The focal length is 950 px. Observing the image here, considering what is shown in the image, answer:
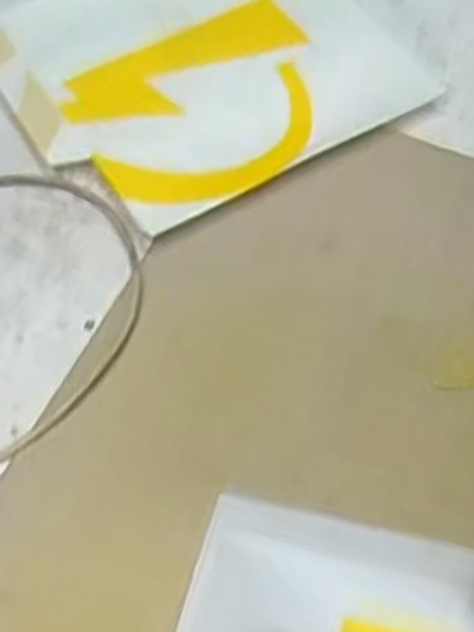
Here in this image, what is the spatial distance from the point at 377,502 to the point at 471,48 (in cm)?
27.0

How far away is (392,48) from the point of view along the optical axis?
524 mm

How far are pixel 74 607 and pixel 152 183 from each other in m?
0.203

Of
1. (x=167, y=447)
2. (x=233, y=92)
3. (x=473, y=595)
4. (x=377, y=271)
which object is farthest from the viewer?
(x=233, y=92)

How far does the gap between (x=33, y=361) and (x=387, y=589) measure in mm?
185

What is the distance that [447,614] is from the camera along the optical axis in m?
0.362

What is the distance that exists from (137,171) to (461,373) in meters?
0.184

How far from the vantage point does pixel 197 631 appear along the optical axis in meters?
0.340

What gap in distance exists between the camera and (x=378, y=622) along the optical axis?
0.361m

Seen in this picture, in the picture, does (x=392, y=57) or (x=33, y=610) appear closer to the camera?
(x=33, y=610)

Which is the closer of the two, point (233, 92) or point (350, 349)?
point (350, 349)

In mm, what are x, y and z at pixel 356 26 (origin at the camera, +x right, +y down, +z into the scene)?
(66, -161, 528)

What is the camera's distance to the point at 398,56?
0.522 meters

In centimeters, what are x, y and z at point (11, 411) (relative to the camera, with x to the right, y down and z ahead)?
(-9.8, 4.2, 41.9)

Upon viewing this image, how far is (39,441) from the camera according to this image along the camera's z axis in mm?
410

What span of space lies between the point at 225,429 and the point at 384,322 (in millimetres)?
90

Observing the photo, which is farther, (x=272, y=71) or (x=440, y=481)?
(x=272, y=71)

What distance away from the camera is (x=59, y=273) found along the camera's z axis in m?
0.457

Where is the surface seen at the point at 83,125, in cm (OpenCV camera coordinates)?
(-7.7, -9.6, 48.3)

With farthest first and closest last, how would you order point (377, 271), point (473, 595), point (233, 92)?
point (233, 92)
point (377, 271)
point (473, 595)

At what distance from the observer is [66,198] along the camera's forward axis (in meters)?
0.478

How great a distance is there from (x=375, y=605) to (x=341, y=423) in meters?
0.080

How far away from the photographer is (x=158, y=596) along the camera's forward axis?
376 millimetres
